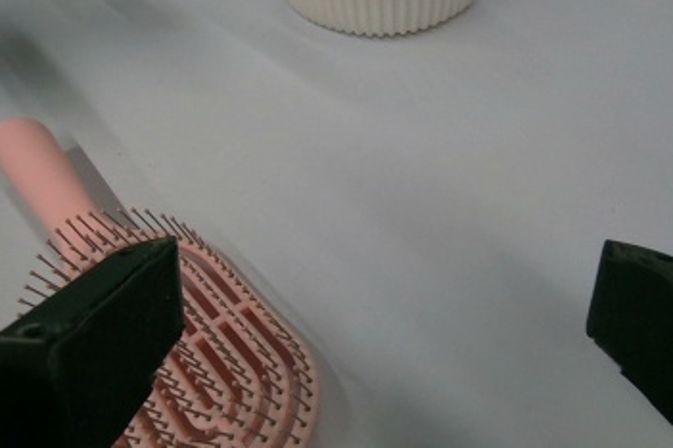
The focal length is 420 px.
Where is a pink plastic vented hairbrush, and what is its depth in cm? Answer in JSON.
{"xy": [234, 395], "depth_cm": 13.5}
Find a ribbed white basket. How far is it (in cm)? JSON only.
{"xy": [361, 12], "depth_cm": 24.9}
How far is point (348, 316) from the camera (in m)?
0.16
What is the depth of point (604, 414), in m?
0.13
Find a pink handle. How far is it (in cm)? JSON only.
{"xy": [25, 154], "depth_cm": 19.7}
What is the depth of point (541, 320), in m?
0.15
